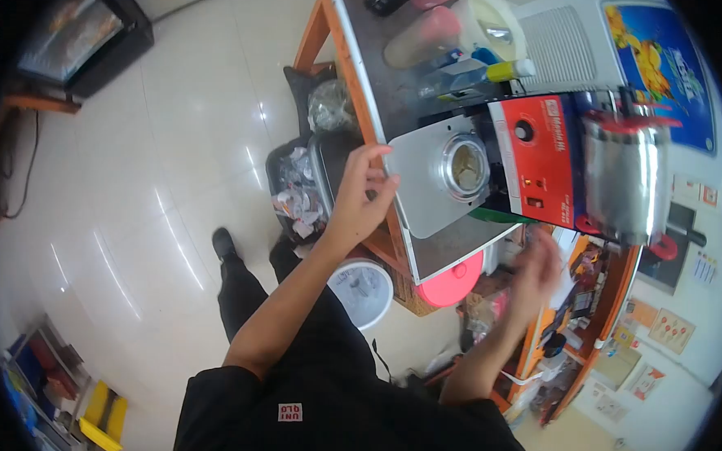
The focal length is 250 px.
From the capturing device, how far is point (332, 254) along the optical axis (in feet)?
1.089

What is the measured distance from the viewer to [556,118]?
231 millimetres

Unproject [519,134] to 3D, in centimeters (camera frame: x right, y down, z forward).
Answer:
(22.5, -13.3, 28.9)

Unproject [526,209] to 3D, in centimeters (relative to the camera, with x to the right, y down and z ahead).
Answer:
(27.9, -3.0, 35.7)

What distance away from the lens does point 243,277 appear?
1.052 m

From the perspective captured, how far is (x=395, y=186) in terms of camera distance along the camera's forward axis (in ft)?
1.111

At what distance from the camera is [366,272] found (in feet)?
3.716

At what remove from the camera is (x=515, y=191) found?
1.188 ft

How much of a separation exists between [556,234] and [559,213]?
81.2 centimetres

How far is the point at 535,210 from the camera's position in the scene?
0.336 m

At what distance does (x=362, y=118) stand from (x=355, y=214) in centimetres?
29.9

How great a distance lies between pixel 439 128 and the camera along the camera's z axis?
0.377 metres

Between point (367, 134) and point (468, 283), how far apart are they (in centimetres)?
76.3

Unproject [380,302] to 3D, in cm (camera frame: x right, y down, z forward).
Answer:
(9.5, 38.1, 120.2)

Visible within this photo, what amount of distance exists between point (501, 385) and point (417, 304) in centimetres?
160.4

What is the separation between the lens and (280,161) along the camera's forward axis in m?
0.847

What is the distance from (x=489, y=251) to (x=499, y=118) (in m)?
1.457
